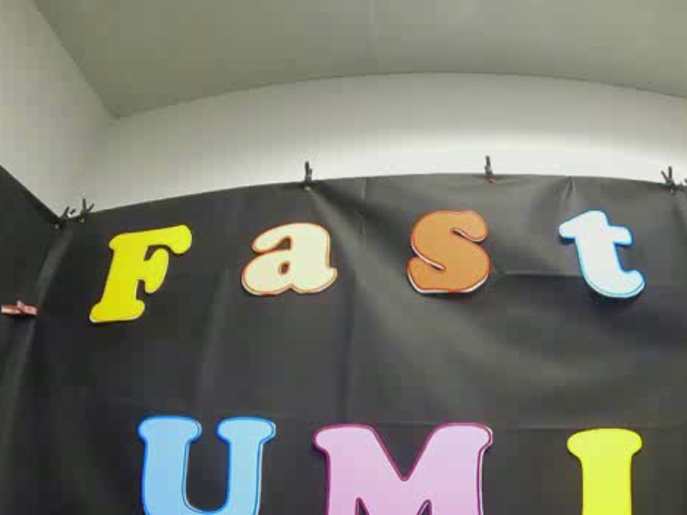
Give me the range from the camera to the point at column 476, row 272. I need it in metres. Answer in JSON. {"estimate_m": 1.099}
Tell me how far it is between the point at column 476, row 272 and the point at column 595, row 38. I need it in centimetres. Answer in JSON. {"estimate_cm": 204.3}
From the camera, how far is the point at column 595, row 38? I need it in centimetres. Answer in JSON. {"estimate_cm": 209.5}
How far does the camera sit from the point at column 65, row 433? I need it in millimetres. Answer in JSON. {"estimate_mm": 1003}
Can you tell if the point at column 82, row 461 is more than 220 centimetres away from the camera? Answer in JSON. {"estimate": false}
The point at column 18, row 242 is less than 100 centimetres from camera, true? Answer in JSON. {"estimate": false}
